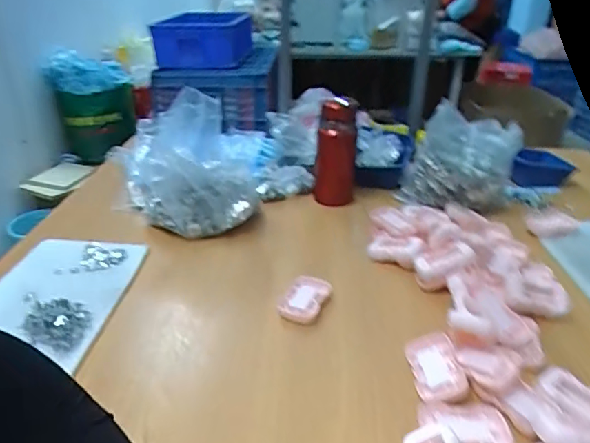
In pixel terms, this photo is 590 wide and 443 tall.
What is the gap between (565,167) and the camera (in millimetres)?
1181

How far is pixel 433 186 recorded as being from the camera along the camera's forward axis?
1018 millimetres

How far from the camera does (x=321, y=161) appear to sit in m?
1.046

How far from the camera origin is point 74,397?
0.241m

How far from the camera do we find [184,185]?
89.7 centimetres

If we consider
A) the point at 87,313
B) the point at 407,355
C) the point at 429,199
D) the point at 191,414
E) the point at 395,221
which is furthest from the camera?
the point at 429,199

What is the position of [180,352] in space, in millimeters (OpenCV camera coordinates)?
(-148, 169, 631)

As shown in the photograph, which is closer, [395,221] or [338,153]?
[395,221]

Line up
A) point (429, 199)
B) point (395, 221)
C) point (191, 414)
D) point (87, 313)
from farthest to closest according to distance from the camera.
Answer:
point (429, 199)
point (395, 221)
point (87, 313)
point (191, 414)

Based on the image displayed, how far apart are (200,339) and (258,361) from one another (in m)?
0.097

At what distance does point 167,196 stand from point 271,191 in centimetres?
23.9

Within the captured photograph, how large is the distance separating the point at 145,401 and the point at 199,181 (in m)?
0.441

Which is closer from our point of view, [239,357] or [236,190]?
[239,357]

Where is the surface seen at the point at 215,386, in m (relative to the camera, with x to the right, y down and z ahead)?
(-0.093, 0.193, 0.573)

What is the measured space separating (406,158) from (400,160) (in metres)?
0.015

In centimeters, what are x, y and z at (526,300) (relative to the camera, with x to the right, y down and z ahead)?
(33.1, 11.3, 69.8)

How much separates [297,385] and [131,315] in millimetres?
272

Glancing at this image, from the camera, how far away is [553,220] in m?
0.984

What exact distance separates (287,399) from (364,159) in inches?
28.41

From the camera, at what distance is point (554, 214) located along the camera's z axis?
1008 millimetres

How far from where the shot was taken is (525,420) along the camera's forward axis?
0.519m

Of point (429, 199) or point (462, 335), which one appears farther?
point (429, 199)

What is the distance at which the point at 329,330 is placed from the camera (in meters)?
0.681
